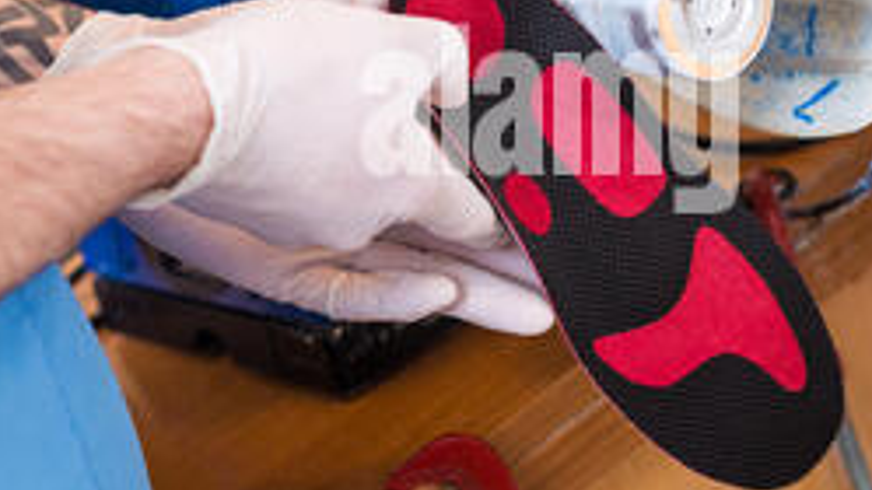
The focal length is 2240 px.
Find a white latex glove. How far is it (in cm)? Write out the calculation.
Location: (327, 166)
Opposite edges: (103, 15), (541, 330)
Size in pixels = √((541 − 103)² + (330 − 15)²) = 540 px
Real size ≈ 20.6 cm
Distance from the camera = focal length × real size / size in pixels = 2240 × 20.6 / 540 = 85.5 cm
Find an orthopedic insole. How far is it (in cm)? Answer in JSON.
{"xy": [632, 232], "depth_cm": 87.9}
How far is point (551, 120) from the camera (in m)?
0.87
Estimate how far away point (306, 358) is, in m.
1.05
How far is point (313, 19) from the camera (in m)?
0.83
